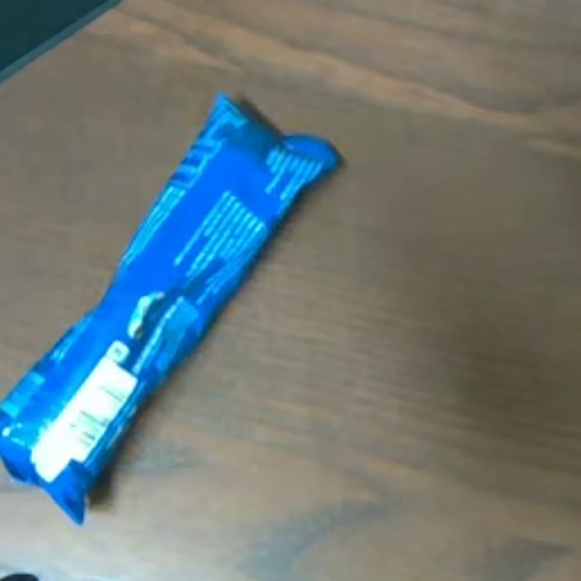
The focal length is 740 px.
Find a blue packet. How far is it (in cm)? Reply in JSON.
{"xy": [57, 423], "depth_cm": 26.7}
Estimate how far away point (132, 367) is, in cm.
27.7
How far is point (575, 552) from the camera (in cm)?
30.9
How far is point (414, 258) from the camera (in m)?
0.332
